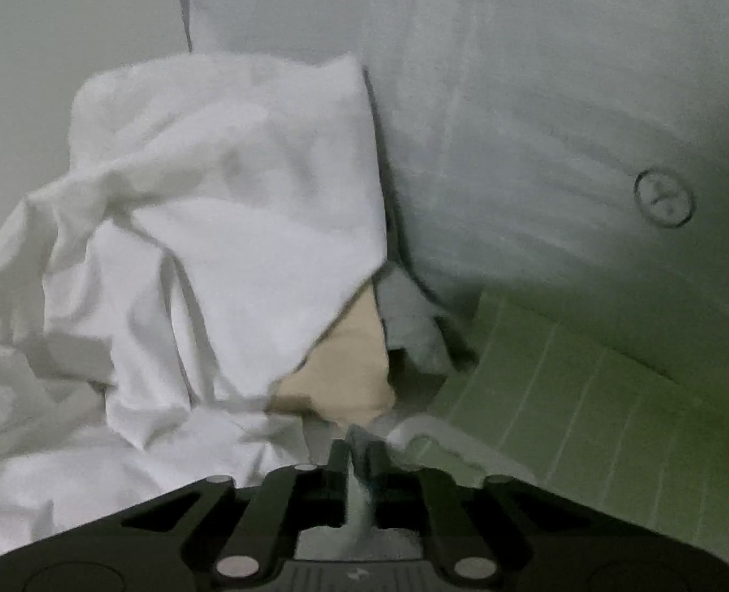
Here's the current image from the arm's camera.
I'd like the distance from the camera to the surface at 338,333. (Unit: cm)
24.5 cm

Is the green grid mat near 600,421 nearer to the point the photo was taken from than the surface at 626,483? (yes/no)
no

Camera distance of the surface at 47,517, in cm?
13.4 cm

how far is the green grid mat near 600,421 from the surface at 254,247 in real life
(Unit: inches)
9.4 in

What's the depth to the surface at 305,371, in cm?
23.5 cm

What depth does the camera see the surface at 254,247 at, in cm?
23.3 cm

